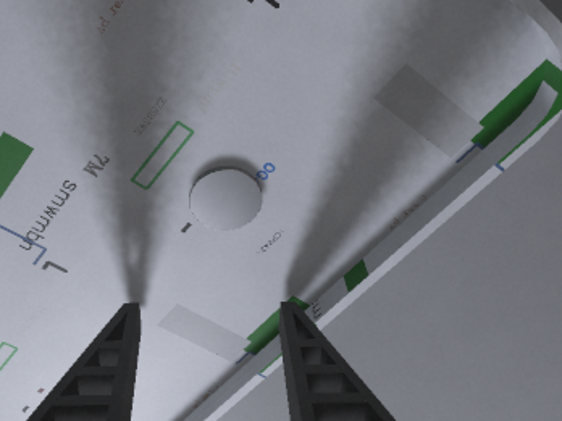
The z-distance from the camera to pixel (436, 349) is 20.6 cm.
Checking pixel (71, 347) against the tray at (92, 144), the farther from the camera turns out to be pixel (71, 347).
Taking the coin at (225, 197) as the reference, pixel (257, 416) is farther away by 5.9 cm.
Along the camera's viewing axis, pixel (546, 250) is 18.7 cm out.
Of the two, pixel (44, 287) and pixel (438, 415), the farther is pixel (438, 415).
